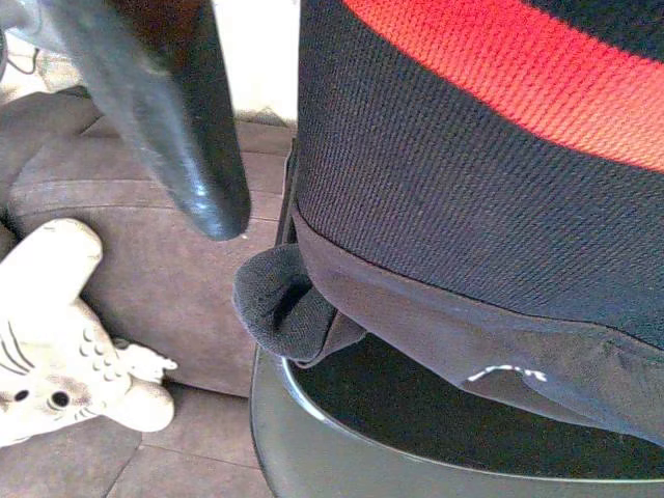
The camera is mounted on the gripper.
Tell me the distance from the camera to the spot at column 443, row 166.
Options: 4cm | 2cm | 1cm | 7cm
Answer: 7cm
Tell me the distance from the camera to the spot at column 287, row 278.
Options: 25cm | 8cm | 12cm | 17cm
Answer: 12cm
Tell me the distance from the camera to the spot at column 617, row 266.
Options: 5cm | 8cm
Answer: 8cm
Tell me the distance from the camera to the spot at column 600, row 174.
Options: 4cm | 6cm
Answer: 6cm
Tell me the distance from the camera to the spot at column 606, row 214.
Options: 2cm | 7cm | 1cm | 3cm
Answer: 7cm
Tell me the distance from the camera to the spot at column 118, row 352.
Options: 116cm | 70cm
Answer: 70cm
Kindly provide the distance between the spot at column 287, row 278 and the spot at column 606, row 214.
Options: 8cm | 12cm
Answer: 8cm
